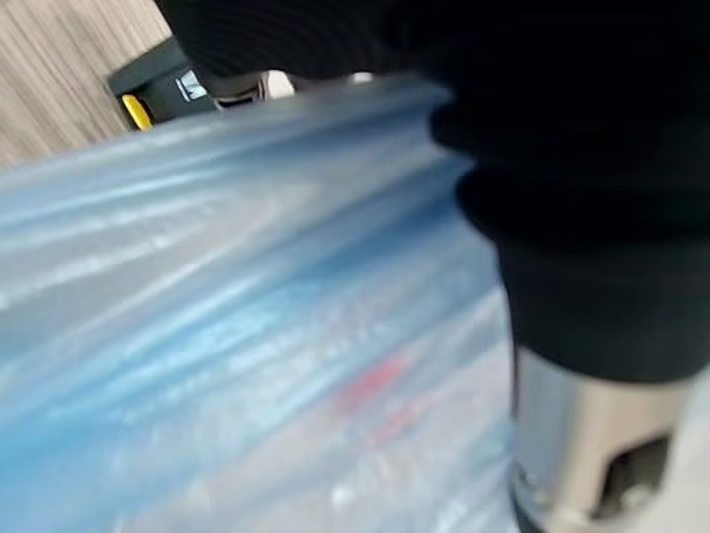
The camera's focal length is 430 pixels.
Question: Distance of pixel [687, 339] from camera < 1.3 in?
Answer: no

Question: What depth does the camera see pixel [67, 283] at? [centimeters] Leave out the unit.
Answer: 13.6

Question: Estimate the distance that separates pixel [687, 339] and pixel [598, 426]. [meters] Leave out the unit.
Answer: 0.031

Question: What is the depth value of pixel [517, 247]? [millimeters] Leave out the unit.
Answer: 59

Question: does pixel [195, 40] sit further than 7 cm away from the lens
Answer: yes

